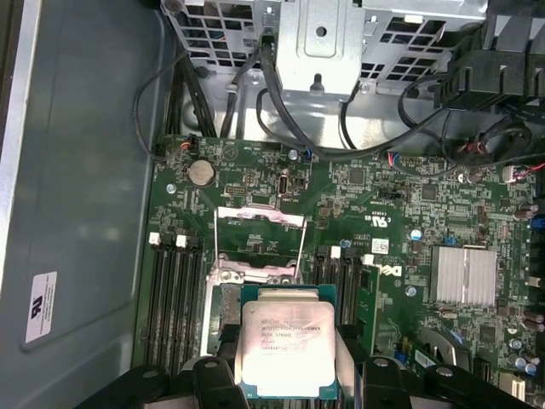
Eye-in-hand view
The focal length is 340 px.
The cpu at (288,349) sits 0.151 metres from the camera.
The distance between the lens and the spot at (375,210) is 0.266 metres.
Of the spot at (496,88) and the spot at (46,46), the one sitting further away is the spot at (496,88).
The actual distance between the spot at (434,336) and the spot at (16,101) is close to 0.250 metres.
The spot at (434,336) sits 0.215 metres from the camera.
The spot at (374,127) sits 0.284 metres from the camera.
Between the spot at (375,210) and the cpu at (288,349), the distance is 0.151 metres.
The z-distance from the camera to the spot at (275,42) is 0.202 metres.
